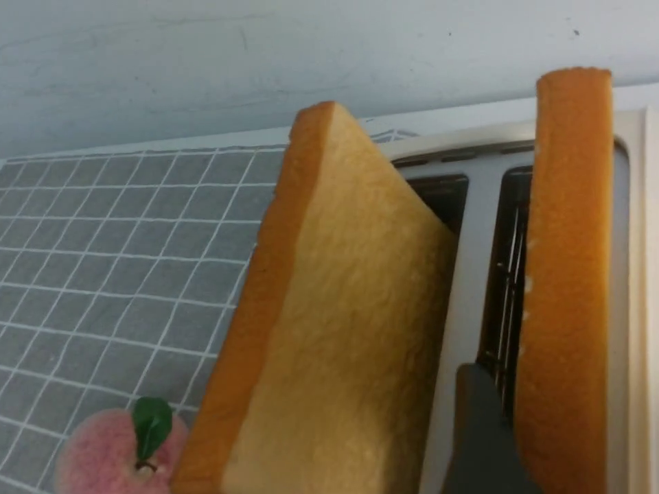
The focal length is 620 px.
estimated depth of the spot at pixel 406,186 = 22 cm.
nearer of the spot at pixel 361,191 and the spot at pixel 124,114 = The spot at pixel 361,191.
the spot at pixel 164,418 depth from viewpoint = 38 cm.
